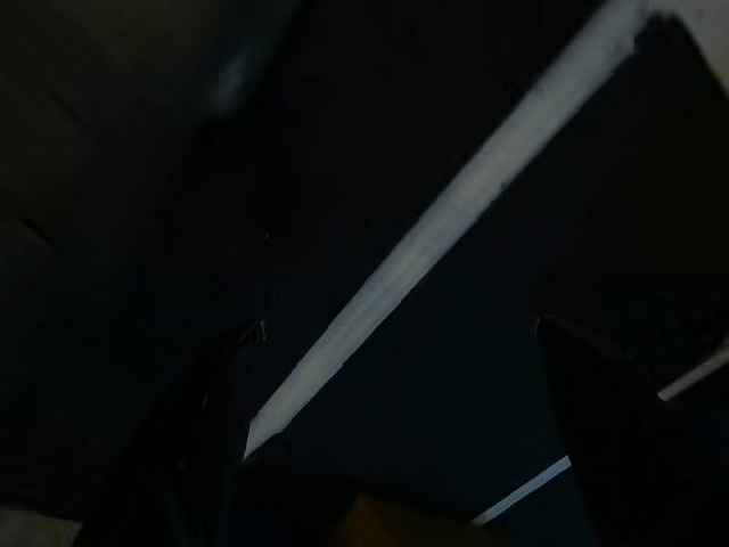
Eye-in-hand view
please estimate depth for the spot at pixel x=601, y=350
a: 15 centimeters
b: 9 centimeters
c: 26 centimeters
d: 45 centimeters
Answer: b
